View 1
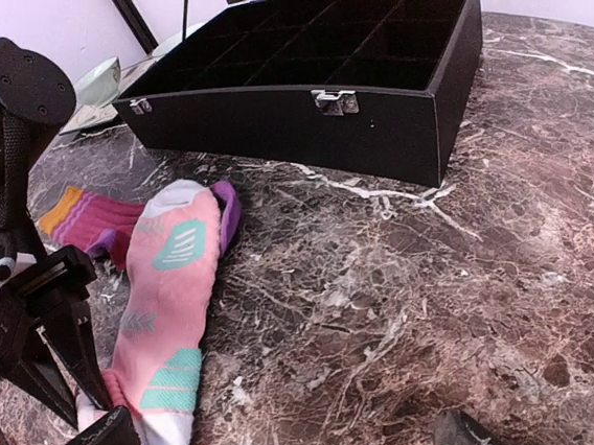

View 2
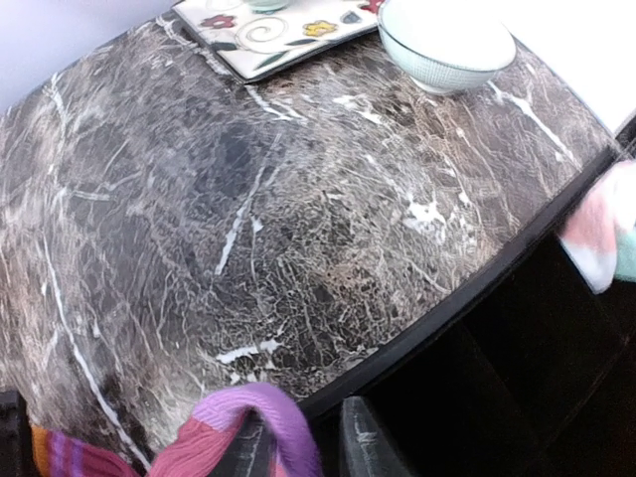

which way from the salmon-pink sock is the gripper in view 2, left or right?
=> Left.
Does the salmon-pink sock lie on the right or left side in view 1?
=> Left.
